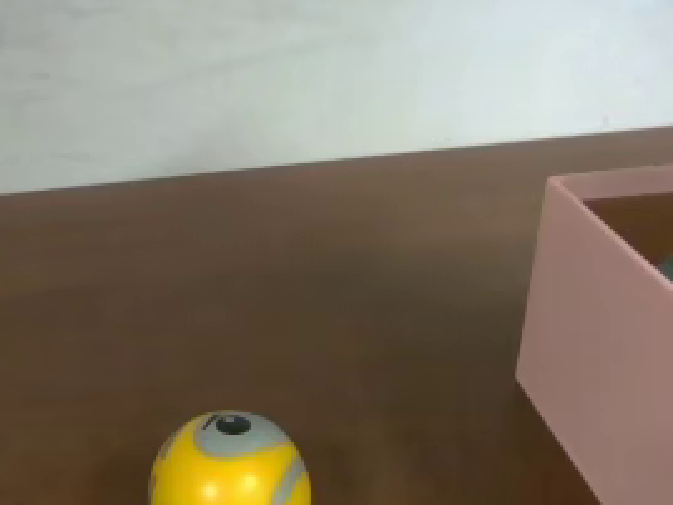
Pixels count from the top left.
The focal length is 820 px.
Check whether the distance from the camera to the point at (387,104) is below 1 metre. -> yes
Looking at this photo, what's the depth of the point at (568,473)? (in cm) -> That's 35 centimetres.
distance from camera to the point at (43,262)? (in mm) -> About 498 millimetres.
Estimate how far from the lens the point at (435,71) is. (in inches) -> 25 inches.
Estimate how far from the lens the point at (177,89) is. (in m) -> 0.59 metres, roughly.
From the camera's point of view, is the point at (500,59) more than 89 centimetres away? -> no
